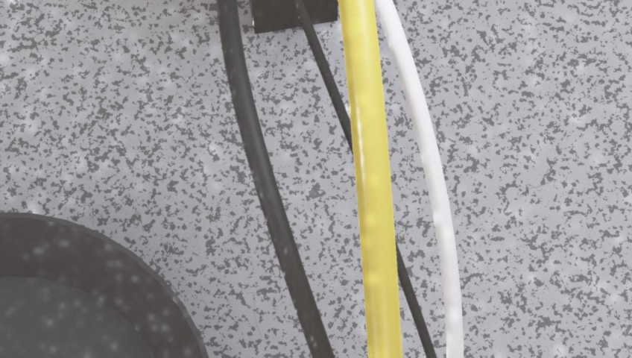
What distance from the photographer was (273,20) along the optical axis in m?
0.960

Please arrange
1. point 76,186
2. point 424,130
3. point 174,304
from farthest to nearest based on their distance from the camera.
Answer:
point 76,186 → point 174,304 → point 424,130

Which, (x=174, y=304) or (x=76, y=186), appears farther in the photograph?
(x=76, y=186)

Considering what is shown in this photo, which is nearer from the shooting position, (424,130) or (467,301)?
(424,130)

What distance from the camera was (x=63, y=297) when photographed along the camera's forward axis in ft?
3.043

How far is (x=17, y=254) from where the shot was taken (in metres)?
0.919

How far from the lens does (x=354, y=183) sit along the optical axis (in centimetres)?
95.1

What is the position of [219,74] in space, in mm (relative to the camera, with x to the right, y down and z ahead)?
(-57, -62, 970)

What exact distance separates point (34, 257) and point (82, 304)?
0.038 metres

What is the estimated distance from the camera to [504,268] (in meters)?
0.937

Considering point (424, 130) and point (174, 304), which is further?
point (174, 304)

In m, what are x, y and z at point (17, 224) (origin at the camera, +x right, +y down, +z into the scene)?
(-0.165, 0.025, 0.902)

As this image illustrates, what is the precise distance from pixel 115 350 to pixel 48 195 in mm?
102

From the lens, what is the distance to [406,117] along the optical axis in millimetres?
963

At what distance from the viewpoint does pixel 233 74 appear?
0.684m

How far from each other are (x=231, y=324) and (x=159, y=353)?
44 millimetres

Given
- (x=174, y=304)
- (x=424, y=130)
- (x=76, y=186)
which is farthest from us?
(x=76, y=186)

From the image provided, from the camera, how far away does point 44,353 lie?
0.918 meters

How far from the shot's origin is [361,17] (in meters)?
0.629

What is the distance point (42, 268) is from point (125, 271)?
55mm

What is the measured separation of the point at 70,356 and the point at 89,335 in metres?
0.015

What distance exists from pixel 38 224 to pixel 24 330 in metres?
0.065

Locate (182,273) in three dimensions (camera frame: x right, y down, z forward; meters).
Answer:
(-0.076, 0.054, 0.936)
